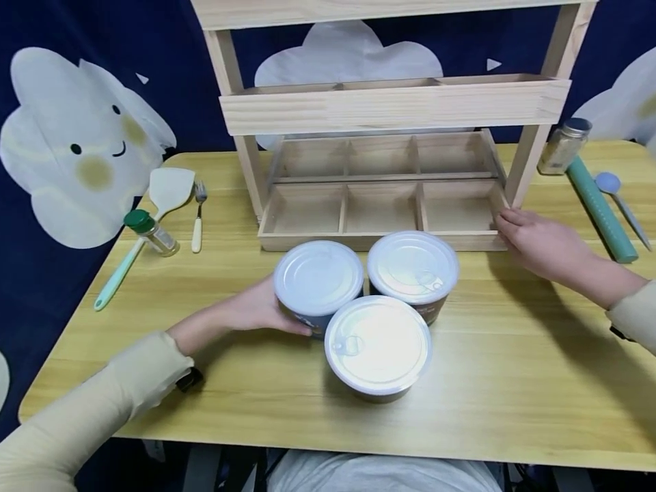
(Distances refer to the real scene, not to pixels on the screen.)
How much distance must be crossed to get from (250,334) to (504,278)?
38.3 cm

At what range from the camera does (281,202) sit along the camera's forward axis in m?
0.609

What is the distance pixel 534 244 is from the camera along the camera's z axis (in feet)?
1.243

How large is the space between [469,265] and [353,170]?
32.7 cm

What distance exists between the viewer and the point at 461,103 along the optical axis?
0.358 m

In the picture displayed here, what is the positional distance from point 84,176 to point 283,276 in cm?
43.8

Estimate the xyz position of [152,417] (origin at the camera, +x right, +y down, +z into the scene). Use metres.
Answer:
(-0.219, 0.238, 0.412)

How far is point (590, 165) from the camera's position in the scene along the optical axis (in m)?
0.576

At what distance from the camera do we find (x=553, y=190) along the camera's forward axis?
559 millimetres

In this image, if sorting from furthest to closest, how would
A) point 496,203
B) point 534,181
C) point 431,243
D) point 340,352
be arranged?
point 534,181, point 496,203, point 431,243, point 340,352

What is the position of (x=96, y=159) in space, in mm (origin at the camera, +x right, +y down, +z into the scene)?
(-406, -170, 583)

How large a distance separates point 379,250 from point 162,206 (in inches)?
18.58

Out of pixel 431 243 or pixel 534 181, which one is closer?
pixel 431 243

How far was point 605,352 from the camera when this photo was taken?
1.269 ft

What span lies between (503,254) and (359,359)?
1.054 ft

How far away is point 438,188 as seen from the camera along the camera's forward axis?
1.843 ft

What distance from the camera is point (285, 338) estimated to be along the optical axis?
1.472ft

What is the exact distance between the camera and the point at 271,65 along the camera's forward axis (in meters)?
0.581

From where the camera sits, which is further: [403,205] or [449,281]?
[403,205]

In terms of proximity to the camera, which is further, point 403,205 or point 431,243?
point 403,205

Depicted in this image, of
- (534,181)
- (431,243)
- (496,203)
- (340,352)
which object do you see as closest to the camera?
(340,352)

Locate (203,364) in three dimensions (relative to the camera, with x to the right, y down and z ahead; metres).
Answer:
(-0.171, 0.180, 0.449)

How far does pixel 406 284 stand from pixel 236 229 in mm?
363
